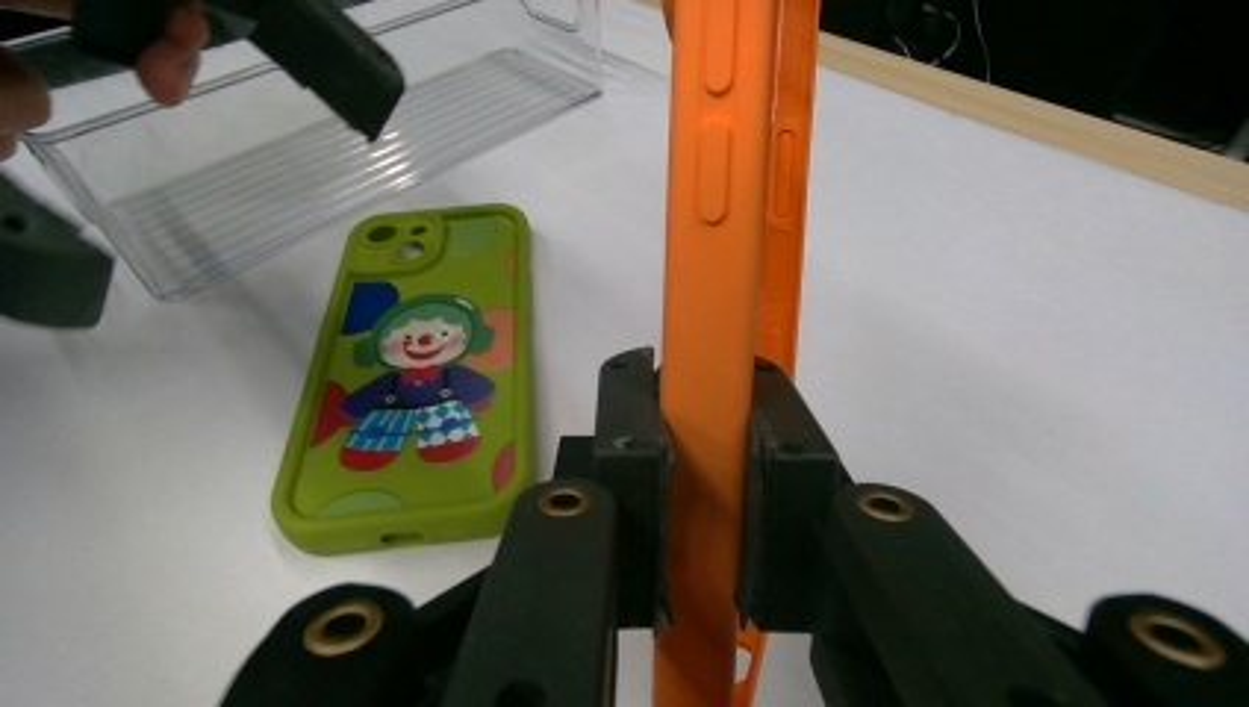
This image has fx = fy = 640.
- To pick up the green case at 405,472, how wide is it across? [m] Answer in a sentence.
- A gripper closing on the green case at 405,472 needs an opening of about 0.074 metres.
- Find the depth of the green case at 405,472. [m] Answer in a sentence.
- The green case at 405,472 is at a depth of 0.189 metres.
